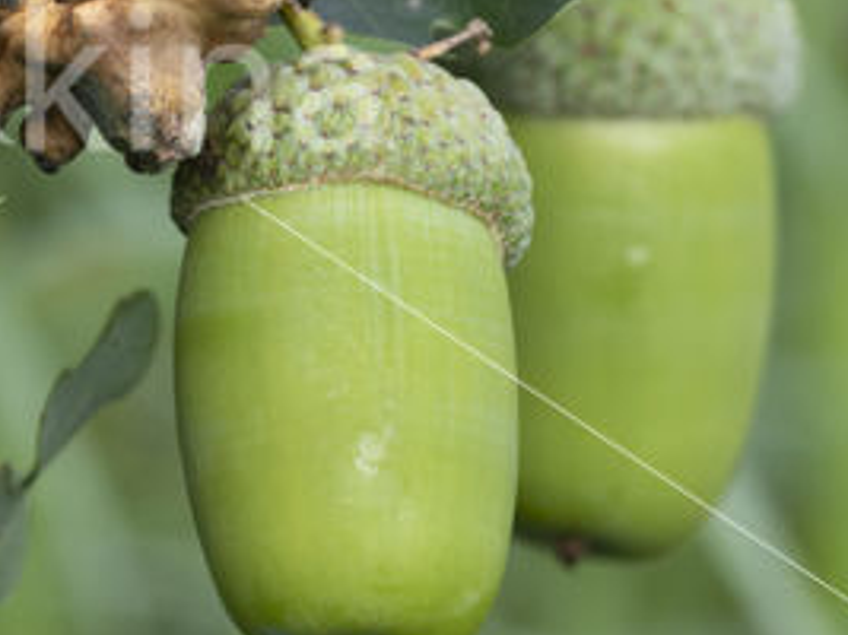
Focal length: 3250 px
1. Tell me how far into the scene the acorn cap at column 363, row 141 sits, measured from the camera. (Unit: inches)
6.3
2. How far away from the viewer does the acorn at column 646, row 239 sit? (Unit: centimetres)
17.9
